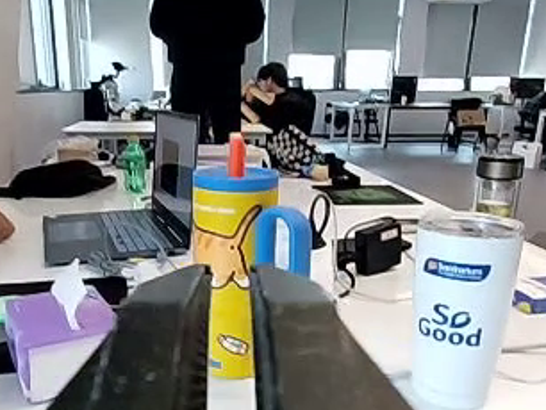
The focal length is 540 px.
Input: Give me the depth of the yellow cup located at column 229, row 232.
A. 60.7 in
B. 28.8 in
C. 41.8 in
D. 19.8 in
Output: D
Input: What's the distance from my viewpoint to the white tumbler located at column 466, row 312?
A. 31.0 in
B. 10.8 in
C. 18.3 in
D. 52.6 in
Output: C
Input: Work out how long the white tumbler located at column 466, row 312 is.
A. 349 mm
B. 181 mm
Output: B
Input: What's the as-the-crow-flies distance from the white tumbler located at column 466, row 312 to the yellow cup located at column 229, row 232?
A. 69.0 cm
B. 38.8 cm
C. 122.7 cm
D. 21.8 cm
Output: D
